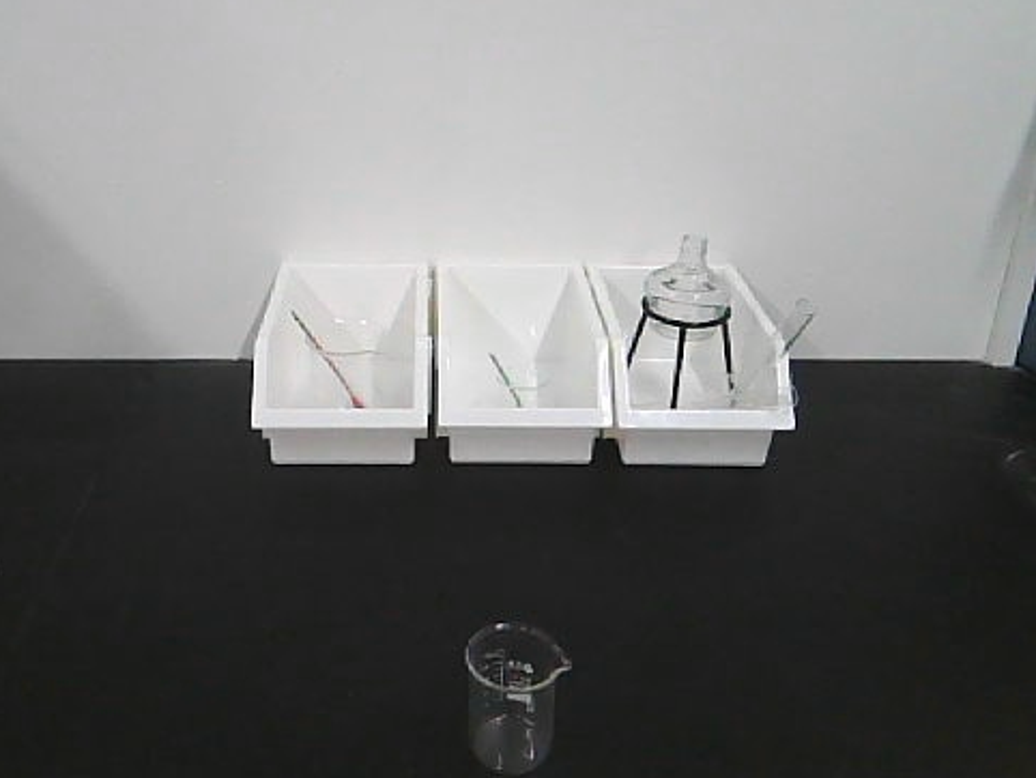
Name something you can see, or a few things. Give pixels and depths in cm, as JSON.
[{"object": "small glass beaker in bin", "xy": [351, 338], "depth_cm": 111.8}, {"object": "red-tipped glass rod", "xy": [353, 396], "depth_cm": 106.7}, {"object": "black wire tripod stand", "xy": [721, 321], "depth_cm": 104.0}, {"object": "round glass flask", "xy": [682, 308], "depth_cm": 97.2}]
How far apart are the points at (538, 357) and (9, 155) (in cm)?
58.1
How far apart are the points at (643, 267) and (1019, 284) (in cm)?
39.3
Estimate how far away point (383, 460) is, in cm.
95.7
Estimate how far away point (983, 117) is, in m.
1.048
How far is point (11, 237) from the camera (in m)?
1.099
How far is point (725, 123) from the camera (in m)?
1.048
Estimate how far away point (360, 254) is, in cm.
110.4
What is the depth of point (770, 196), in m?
1.082
